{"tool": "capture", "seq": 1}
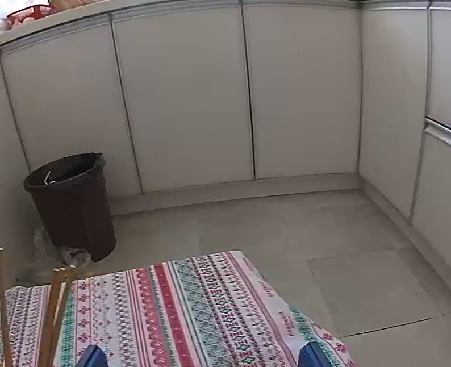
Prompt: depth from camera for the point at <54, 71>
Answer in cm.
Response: That's 102.3 centimeters.

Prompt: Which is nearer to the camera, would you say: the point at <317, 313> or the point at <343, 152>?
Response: That's the point at <317, 313>.

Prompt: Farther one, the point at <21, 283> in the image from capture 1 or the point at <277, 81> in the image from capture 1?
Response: I think the point at <277, 81> in the image from capture 1.

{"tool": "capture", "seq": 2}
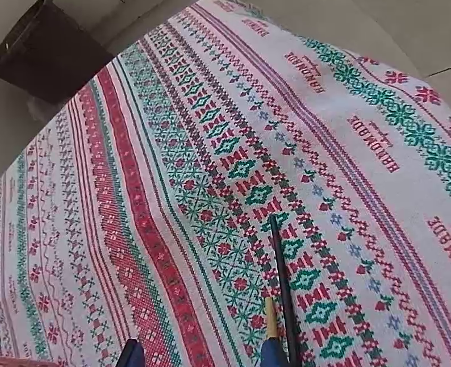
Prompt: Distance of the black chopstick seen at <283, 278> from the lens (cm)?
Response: That's 16.3 centimeters.

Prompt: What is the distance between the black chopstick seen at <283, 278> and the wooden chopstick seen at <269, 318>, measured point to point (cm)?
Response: My estimate is 2.0 centimeters.

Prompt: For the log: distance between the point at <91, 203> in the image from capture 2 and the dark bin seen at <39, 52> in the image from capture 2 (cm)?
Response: The distance is about 64.2 centimeters.

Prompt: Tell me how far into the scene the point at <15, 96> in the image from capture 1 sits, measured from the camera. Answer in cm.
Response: Estimated at 103.0 centimeters.

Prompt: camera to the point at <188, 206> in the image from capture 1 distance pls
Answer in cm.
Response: It's 128.9 centimeters away.

